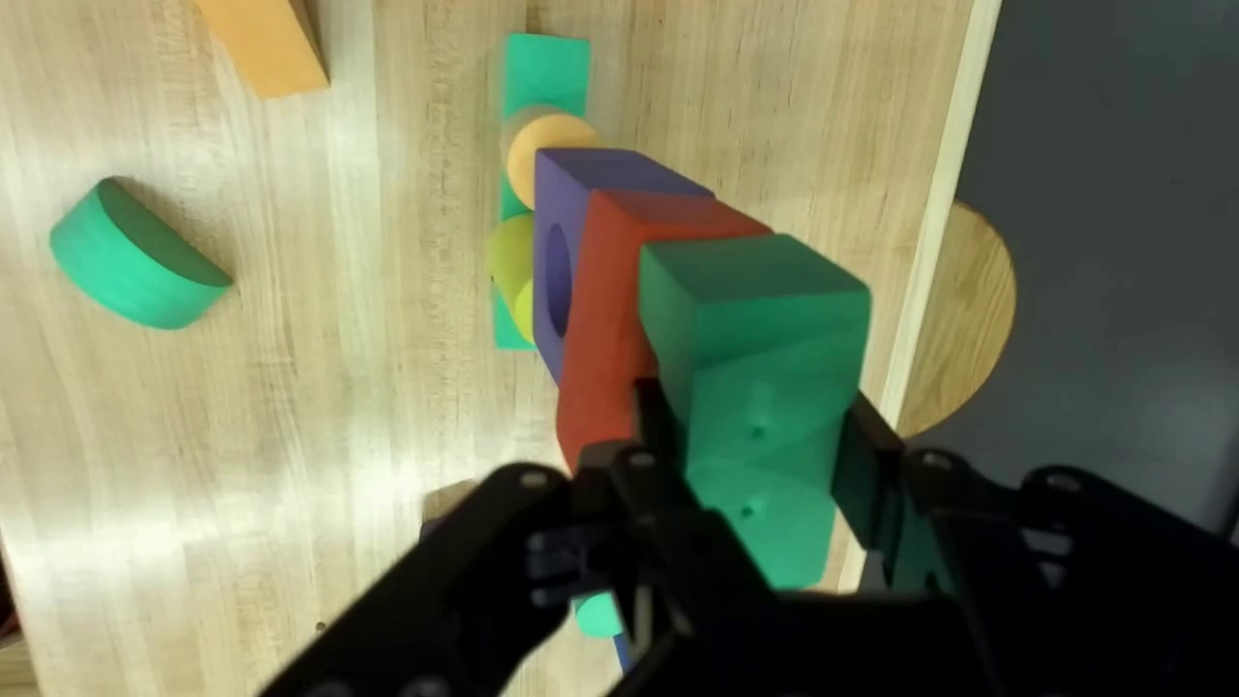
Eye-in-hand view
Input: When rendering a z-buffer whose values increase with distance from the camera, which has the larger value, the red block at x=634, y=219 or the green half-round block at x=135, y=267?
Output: the green half-round block
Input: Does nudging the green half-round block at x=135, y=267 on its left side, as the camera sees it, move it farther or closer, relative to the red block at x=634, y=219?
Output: closer
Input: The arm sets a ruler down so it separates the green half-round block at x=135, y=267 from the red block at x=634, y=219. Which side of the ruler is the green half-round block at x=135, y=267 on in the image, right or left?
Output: left
